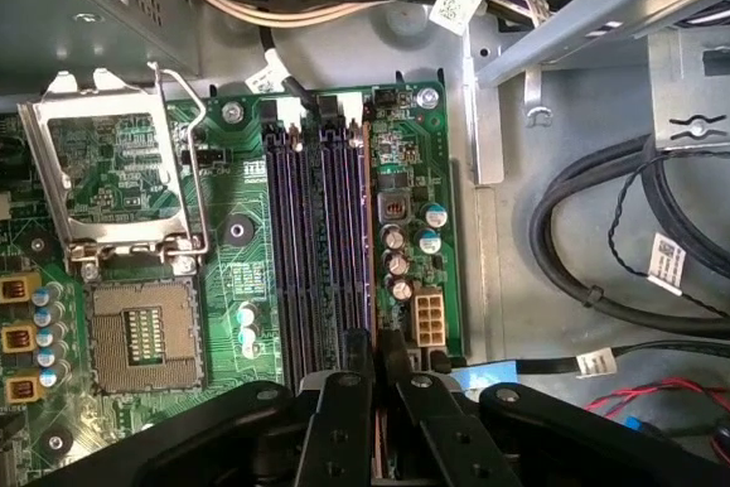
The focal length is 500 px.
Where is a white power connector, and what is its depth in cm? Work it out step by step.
Position in the image: (426, 322)
Endpoints: (426, 286), (429, 347)
Size in pixels = sqrt((429 - 426)^2 + (347 - 286)^2) = 61 px
Actual size: about 2.1 cm
Depth = focal length * actual size / size in pixels = 500 * 2.1 / 61 = 17.2 cm
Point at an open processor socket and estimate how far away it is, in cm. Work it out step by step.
Position in the image: (143, 331)
Endpoints: (140, 283), (148, 390)
Size in pixels = sqrt((148 - 140)^2 + (390 - 283)^2) = 107 px
Actual size: about 4.0 cm
Depth = focal length * actual size / size in pixels = 500 * 4.0 / 107 = 18.7 cm
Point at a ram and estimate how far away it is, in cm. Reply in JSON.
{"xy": [371, 261], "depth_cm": 17.5}
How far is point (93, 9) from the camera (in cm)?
11.2
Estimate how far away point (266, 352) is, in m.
0.187
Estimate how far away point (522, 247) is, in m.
0.202
